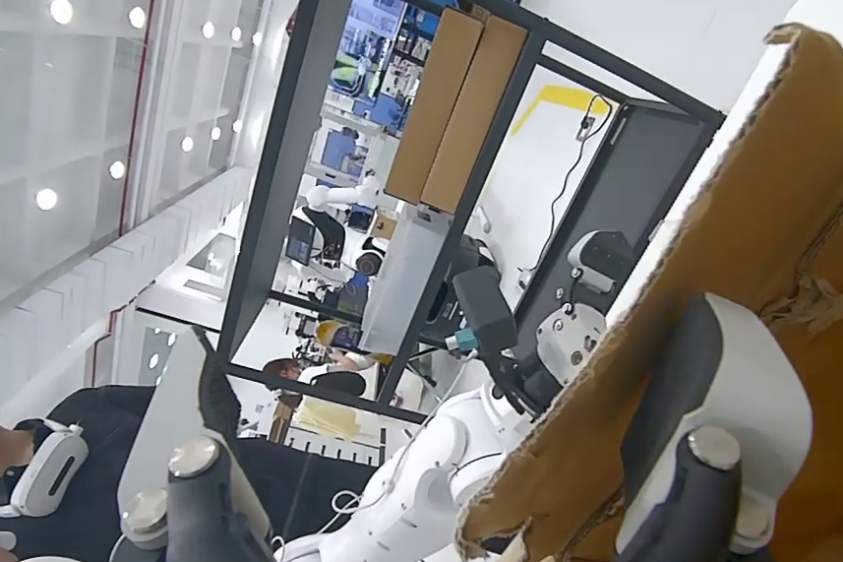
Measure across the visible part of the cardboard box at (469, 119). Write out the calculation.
Physical span ≈ 30.7 cm
Endpoints: (434, 206), (509, 22)
Span in the image = sqrt((509 - 434)^2 + (206 - 22)^2) = 199 px
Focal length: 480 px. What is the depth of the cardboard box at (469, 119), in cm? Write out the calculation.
Distance = focal length * physical span / span in the image = 480 * 30.7 / 199 = 74.1 cm
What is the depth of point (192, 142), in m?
5.427
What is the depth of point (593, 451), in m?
0.134
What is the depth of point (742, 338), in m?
0.087
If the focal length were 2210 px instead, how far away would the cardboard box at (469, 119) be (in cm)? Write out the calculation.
Distance = focal length * physical span / span in the image = 2210 * 30.7 / 199 = 340.9 cm
